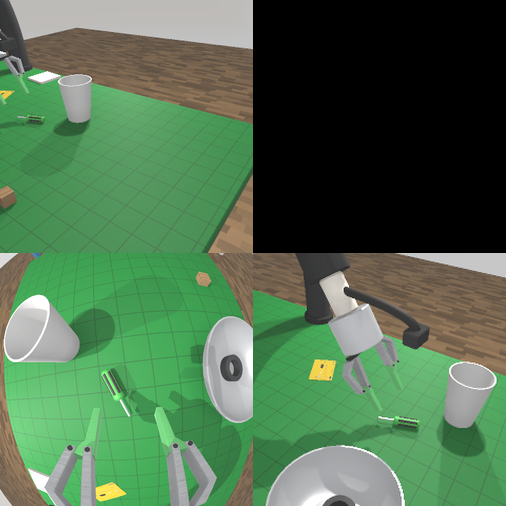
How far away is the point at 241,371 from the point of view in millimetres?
171

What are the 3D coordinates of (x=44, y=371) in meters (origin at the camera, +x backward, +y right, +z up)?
(-0.218, -0.168, 0.016)

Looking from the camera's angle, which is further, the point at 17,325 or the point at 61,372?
the point at 61,372

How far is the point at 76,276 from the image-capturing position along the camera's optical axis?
8.54 inches

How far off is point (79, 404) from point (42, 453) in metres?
0.179

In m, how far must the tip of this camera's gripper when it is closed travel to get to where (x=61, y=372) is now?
0.156

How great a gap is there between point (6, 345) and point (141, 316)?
224 mm

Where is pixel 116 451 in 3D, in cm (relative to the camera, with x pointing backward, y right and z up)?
(-20.8, -1.9, -13.5)

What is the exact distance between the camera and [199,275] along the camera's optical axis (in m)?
0.179

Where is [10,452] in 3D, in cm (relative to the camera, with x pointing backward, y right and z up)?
(-116.6, -192.4, -121.9)

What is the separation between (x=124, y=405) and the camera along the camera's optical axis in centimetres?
19.6

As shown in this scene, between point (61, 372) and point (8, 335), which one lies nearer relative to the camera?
point (8, 335)

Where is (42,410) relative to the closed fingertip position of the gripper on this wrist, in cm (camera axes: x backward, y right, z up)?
(-8.3, -18.1, -3.0)

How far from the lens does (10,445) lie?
45.74 inches

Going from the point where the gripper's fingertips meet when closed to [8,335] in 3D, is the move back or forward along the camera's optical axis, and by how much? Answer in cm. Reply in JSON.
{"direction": "back", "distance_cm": 2.3}

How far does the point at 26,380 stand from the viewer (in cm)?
22.2

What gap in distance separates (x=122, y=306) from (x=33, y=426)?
0.328 m

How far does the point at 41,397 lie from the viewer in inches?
8.59

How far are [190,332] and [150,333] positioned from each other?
0.254 ft

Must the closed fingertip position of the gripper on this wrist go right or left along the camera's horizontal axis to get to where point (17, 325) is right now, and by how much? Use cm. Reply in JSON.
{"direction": "left", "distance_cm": 16.2}

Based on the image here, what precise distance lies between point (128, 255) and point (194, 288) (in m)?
0.185

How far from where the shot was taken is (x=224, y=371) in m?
0.180

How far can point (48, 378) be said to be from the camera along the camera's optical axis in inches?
8.55

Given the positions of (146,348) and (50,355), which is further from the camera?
(146,348)

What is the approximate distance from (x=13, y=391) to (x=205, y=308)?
0.489 meters
